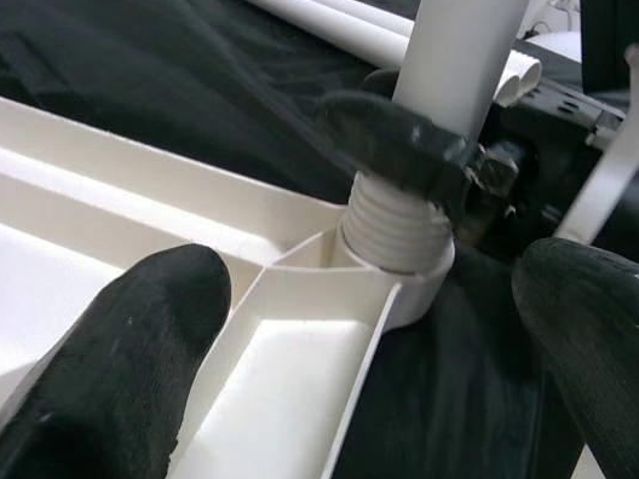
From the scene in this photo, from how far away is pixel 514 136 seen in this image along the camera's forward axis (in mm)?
173

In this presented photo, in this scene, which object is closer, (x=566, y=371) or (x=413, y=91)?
(x=566, y=371)

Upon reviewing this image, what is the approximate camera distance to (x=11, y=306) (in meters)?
0.209

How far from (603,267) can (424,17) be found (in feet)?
0.381

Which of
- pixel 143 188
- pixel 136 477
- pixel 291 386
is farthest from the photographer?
pixel 143 188

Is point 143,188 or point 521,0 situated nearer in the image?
point 521,0

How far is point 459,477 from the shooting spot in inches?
7.90

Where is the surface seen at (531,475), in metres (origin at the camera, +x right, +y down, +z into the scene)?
(0.092, 0.102, 0.210)

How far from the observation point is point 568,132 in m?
0.158

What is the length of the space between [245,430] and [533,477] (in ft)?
0.420

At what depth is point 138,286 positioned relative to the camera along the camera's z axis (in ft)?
0.249

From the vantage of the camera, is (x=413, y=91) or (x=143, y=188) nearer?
(x=413, y=91)

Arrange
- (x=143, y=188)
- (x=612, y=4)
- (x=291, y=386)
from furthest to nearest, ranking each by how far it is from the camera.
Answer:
1. (x=143, y=188)
2. (x=291, y=386)
3. (x=612, y=4)

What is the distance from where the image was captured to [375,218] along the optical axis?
203mm

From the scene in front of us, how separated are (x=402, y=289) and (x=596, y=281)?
0.142 metres

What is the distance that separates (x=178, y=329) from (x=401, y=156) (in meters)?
0.112

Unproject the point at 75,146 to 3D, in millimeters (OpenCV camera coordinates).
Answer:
(-133, -51, 272)

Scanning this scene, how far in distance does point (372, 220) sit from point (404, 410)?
0.087 m

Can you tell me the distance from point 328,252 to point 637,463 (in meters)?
0.177

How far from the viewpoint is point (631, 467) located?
0.067 metres

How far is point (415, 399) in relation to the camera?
22.5 centimetres

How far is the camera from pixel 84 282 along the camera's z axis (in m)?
0.222

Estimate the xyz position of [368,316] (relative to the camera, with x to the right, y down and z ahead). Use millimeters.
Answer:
(22, 34, 219)
